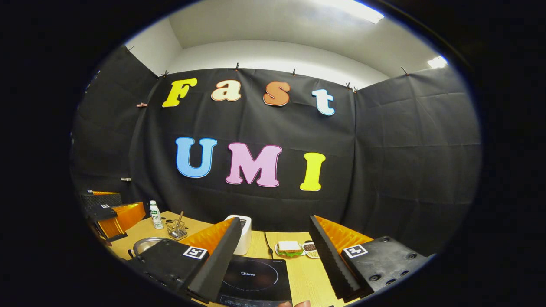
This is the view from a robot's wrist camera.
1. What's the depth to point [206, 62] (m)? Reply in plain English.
Point [206, 62] sits 1.085 metres from the camera.
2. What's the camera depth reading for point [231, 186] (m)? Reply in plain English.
The distance from the camera to point [231, 186] is 0.920 metres.
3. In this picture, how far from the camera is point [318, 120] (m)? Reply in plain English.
The range from the camera to point [318, 120] is 1.080 metres.
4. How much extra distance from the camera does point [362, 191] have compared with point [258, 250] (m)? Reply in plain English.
Along the optical axis, point [362, 191] lies beyond point [258, 250] by 0.382 metres.
